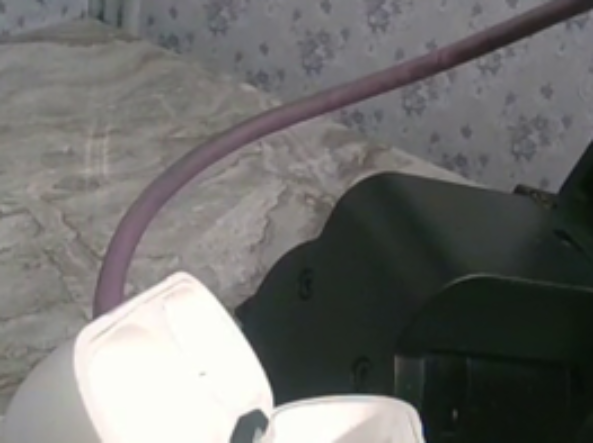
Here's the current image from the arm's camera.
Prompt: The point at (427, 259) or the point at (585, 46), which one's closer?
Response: the point at (427, 259)

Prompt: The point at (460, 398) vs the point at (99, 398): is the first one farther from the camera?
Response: yep

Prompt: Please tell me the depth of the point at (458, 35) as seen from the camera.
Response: about 29.7 inches

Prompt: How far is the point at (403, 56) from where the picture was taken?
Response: about 31.0 inches

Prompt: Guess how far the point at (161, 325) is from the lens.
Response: about 3.3 inches

